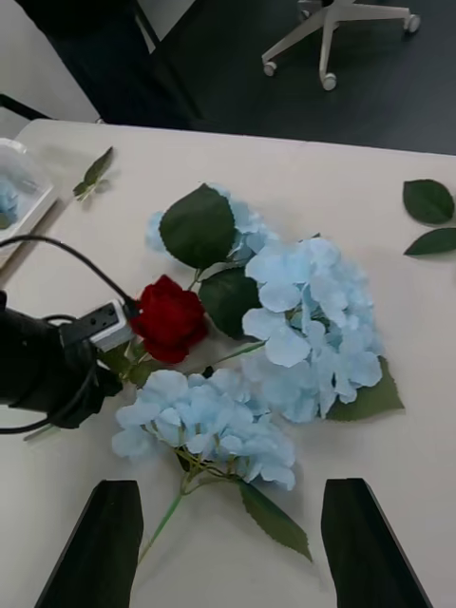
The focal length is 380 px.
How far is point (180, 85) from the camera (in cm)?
190.1
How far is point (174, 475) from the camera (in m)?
0.391
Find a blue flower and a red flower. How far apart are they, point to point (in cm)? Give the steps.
Blue flower: at (222, 419), depth ≈ 31.2 cm
Red flower: at (168, 321), depth ≈ 39.7 cm
Offset across the image ≈ 9.7 cm
Depth offset = 39.7 - 31.2 = 8.5 cm
Straight-line distance = √(offset across the image² + depth offset²) = √(9.7² + 8.5²) = 12.9 cm
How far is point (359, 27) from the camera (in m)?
1.779
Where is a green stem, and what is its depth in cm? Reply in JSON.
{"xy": [180, 497], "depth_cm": 35.0}
